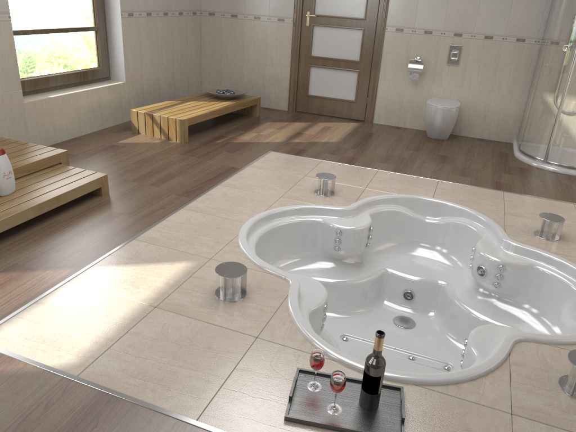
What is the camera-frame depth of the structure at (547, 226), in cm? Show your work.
Opposite edges: (553, 213), (545, 239)
Actual size across the view: about 17.6 cm
Apparent size = sqrt((553 - 545)^2 + (239 - 213)^2) = 27 px
Focal length: about 500 px
Distance from the camera = focal length * actual size / apparent size = 500 * 17.6 / 27 = 325.9 cm
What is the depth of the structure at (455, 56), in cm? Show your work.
Opposite edges: (456, 45), (452, 65)
Actual size across the view: about 21.4 cm
Apparent size = sqrt((456 - 452)^2 + (65 - 45)^2) = 20 px
Distance from the camera = focal length * actual size / apparent size = 500 * 21.4 / 20 = 535.0 cm
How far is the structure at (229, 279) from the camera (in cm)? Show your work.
Opposite edges: (231, 261), (231, 301)
Actual size across the view: about 18.9 cm
Apparent size = 301 - 261 = 40 px
Distance from the camera = focal length * actual size / apparent size = 500 * 18.9 / 40 = 236.2 cm
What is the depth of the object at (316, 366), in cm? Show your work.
Opposite edges: (318, 349), (313, 391)
Actual size across the view: about 15.3 cm
Apparent size = sqrt((318 - 313)^2 + (391 - 349)^2) = 42 px
Distance from the camera = focal length * actual size / apparent size = 500 * 15.3 / 42 = 182.1 cm
